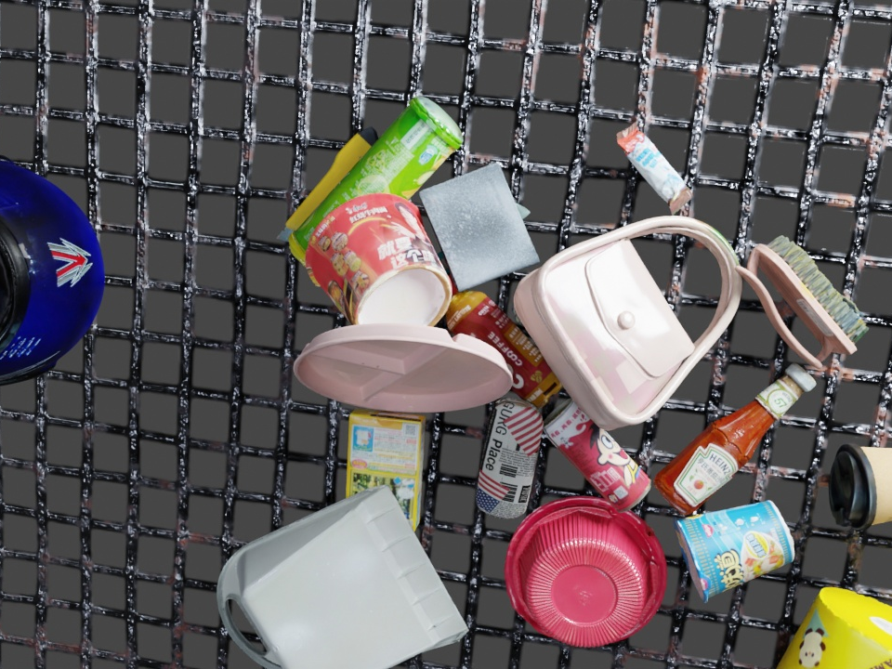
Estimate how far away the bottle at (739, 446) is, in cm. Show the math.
Endpoints: (666, 500), (807, 370)
Real span ≈ 21.1 cm
Apparent span = √((807 - 666)² + (500 - 370)²) = 192 px
Focal length ≈ 850 px
Depth = focal length · real span / apparent span = 850 · 21.1 / 192 = 93.4 cm
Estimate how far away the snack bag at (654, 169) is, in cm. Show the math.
Endpoints: (623, 129), (686, 206)
Real span ≈ 10.6 cm
Apparent span = √((686 - 623)² + (206 - 129)²) = 99 px
Depth = focal length · real span / apparent span = 850 · 10.6 / 99 = 91.0 cm
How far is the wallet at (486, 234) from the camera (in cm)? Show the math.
Endpoints: (463, 174), (504, 276)
Real span ≈ 11.9 cm
Apparent span = √((504 - 463)² + (276 - 174)²) = 110 px
Depth = focal length · real span / apparent span = 850 · 11.9 / 110 = 92.0 cm
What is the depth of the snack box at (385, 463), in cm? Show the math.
Endpoints: (420, 415), (414, 530)
Real span ≈ 13.7 cm
Apparent span = √((420 - 414)² + (530 - 415)²) = 115 px
Depth = focal length · real span / apparent span = 850 · 13.7 / 115 = 101.3 cm
